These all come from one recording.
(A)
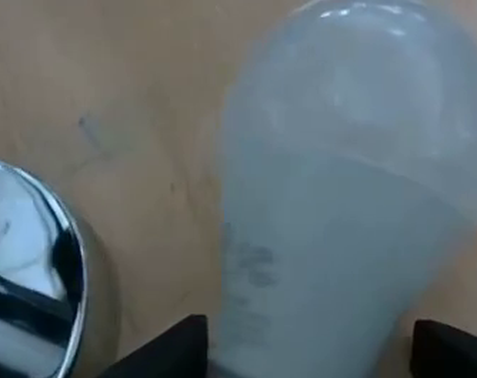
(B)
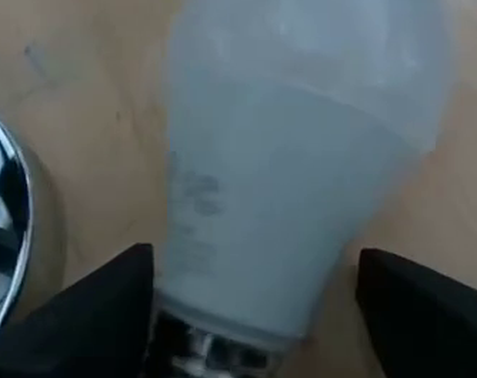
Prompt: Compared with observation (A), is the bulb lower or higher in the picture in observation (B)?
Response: higher

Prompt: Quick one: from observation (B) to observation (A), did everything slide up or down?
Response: down

